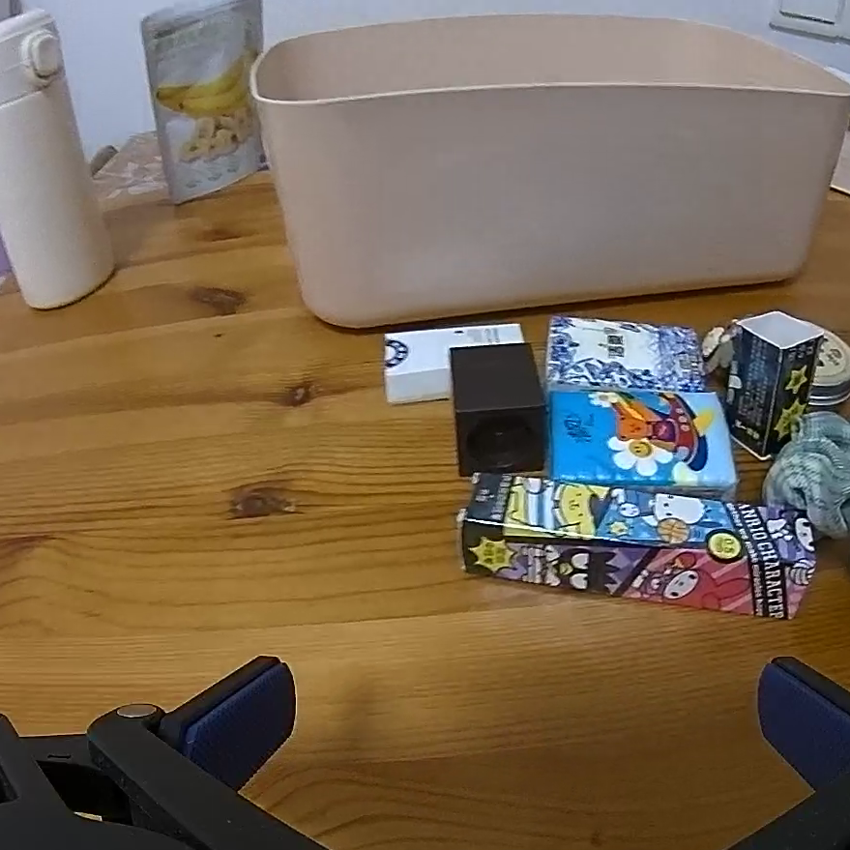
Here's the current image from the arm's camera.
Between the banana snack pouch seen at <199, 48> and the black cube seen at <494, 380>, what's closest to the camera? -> That would be the black cube.
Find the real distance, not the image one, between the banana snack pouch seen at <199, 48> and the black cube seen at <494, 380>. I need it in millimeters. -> Best guess: 377 mm.
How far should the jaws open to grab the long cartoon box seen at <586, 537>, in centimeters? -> Just about 3.4 cm.
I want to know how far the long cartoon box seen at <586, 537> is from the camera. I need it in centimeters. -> Estimated at 21.7 cm.
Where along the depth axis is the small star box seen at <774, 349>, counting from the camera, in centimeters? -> Approximately 24.6 cm.
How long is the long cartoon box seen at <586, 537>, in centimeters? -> Probably 11.1 cm.
